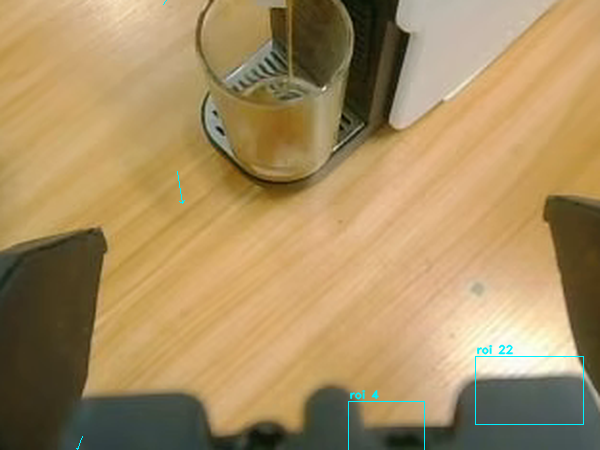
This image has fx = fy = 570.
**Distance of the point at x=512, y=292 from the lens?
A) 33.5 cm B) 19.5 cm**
A)

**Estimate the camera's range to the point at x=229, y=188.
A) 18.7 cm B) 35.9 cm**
B)

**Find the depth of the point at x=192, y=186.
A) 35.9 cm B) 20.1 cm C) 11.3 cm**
A)

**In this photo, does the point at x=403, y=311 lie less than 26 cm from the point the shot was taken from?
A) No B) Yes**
A)

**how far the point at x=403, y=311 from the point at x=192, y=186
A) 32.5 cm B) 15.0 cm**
B)

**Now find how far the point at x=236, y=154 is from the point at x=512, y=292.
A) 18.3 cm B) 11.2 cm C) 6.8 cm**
A)

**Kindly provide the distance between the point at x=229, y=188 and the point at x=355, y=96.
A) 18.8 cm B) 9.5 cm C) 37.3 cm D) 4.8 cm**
B)

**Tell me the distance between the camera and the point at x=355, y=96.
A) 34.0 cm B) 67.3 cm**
A)

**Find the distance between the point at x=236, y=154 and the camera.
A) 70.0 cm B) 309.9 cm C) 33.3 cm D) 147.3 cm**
C)

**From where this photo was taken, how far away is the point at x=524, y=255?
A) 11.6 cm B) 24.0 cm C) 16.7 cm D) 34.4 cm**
D)

